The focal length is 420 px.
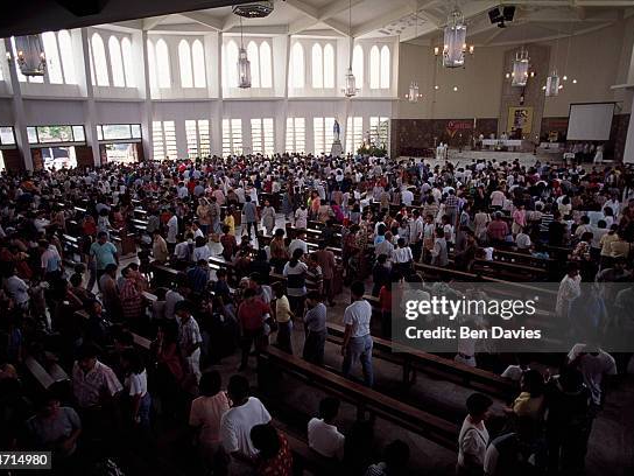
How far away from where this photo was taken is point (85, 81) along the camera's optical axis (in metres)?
21.1

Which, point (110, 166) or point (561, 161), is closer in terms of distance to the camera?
point (110, 166)

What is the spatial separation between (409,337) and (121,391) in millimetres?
3727

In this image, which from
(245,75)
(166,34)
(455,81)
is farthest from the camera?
(455,81)

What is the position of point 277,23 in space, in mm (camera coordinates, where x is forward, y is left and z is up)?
(25350, 2326, 12842)

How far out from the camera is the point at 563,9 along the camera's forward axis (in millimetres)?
22647

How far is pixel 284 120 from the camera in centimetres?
2795

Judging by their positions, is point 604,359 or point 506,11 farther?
point 506,11

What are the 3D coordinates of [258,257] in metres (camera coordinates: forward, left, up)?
(7.03, 0.97, -0.32)

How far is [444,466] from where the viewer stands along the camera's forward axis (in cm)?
412

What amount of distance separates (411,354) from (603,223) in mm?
5709

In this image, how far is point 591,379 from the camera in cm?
397

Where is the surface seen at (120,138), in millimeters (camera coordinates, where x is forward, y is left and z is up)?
(23883, 10986, 5584)

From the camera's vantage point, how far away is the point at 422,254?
9.08 meters

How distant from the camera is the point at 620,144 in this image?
21.9 meters

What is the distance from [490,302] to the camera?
21.4 feet

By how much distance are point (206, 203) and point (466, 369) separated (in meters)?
8.16

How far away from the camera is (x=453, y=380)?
509cm

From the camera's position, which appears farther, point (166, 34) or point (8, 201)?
point (166, 34)

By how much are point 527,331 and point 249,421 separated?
15.3 feet

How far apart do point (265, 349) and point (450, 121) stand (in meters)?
29.0

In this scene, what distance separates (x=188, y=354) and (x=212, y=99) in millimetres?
23967

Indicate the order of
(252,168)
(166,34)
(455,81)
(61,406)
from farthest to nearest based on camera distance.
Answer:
(455,81)
(166,34)
(252,168)
(61,406)
